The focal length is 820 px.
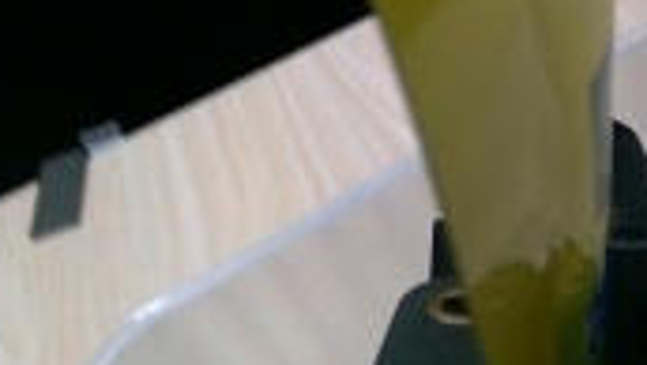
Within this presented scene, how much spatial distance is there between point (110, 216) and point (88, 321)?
50 mm

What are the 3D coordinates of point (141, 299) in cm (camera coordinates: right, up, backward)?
(-6.6, -4.3, -32.9)

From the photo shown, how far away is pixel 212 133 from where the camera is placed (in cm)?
37.3

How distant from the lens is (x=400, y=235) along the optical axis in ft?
0.668

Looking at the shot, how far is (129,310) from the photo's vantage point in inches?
12.92

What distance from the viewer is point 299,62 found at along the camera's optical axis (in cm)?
38.2

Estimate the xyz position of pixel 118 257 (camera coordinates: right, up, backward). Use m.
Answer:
(-0.079, -0.029, -0.348)

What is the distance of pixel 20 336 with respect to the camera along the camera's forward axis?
342mm

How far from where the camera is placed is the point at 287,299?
0.671ft

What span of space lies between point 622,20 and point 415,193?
17.5 cm

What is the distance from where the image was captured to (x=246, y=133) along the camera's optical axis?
0.365 m

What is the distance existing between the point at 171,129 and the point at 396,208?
0.209 metres

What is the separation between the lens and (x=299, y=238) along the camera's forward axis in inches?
7.68

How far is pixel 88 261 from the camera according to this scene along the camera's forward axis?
35.4cm

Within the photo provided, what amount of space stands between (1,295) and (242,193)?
0.105 metres

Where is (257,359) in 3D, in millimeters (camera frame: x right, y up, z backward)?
(-15, -43, -213)
